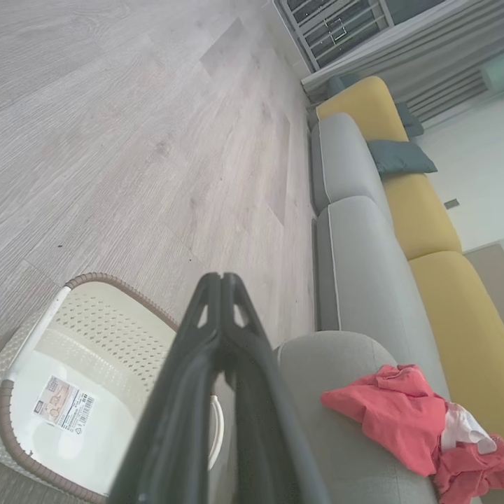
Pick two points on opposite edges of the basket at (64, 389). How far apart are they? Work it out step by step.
True span ≈ 23.4 cm
Edge pixels: (28, 476), (112, 276)
Span in pixels = √((112 − 28)² + (476 − 276)²) = 217 px
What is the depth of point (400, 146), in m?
2.845
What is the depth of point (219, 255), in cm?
100.3
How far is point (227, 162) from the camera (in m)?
1.304
